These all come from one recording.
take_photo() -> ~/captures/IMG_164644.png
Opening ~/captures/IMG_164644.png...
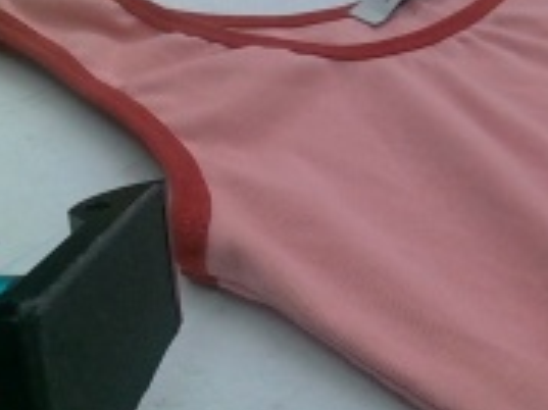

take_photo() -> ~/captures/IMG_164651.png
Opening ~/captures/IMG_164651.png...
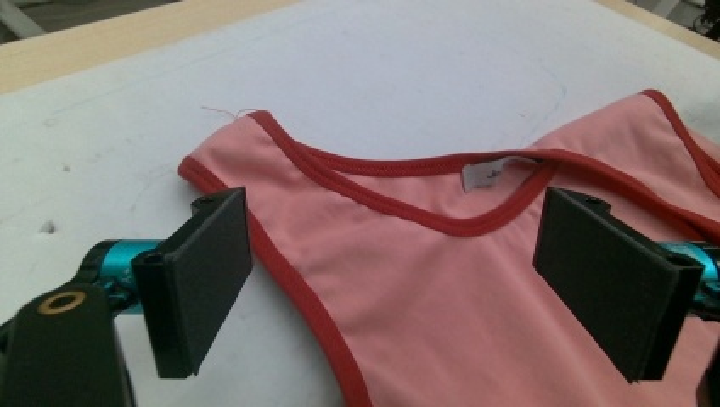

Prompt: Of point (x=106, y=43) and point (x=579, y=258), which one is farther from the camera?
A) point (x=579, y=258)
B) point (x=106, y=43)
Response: B

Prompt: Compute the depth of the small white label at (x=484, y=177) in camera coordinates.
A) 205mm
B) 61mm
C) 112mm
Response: A

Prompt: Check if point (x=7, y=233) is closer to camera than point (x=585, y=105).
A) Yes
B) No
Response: A

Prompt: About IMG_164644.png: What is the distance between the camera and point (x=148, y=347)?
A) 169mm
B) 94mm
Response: B

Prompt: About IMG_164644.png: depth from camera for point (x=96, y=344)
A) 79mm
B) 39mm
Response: A

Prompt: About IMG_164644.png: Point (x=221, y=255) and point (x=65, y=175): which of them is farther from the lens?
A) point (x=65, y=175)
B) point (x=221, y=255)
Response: A

